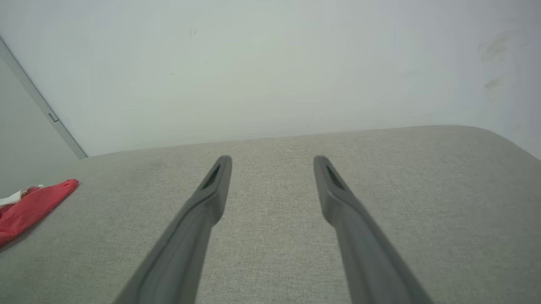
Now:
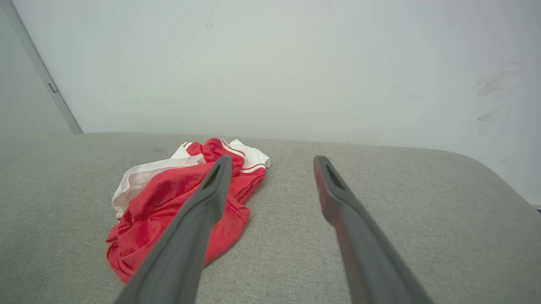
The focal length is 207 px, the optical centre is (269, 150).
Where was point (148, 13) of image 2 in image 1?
[131, 29]
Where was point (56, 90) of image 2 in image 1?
[57, 119]
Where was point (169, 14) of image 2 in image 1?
[152, 27]
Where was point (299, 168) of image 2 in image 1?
[299, 163]
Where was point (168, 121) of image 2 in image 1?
[167, 134]
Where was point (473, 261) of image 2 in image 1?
[496, 239]
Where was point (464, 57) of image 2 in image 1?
[459, 23]
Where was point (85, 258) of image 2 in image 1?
[89, 281]
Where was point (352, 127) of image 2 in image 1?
[352, 114]
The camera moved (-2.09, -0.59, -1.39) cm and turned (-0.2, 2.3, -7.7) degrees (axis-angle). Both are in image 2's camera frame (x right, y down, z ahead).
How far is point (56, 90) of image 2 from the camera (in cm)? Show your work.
Match in image 1: (57, 119)
Lens distortion: too large to triangulate
Estimated depth: about 72.4 cm
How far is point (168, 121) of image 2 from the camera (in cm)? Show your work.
Match in image 1: (167, 134)
Lens distortion: small
Corrected for the turn = (167, 134) rotated by (0.2, -2.3, 7.7) degrees = (160, 119)
Parallax in x = 160 - 168 = -8 px, too small to triangulate
Estimated depth: about 71.5 cm
